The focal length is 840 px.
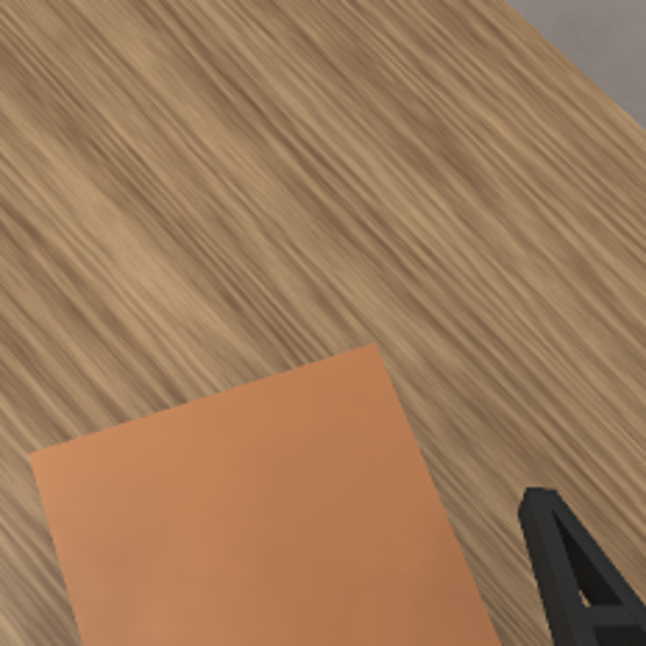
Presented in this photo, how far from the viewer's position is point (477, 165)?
299 millimetres

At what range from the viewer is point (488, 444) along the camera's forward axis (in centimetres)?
26.6

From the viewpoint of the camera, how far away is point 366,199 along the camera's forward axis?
0.285m

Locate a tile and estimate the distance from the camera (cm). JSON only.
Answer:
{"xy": [265, 597], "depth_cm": 23.1}

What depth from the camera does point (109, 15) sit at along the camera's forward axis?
0.944ft

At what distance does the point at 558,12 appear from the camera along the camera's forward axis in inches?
27.39
